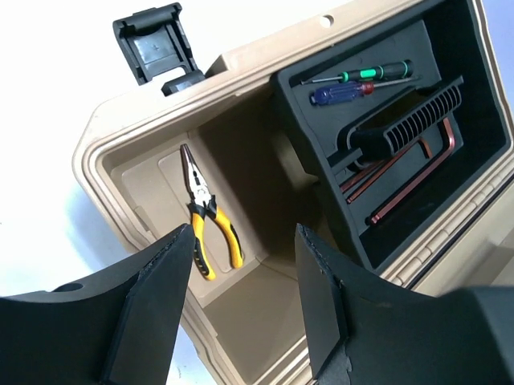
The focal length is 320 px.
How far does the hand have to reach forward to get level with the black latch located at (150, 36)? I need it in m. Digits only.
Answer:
0.156
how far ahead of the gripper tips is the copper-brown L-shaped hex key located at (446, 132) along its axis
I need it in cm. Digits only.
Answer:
23.2
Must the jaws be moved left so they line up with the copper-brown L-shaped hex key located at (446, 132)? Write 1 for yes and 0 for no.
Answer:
0
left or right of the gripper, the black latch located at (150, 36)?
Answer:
left
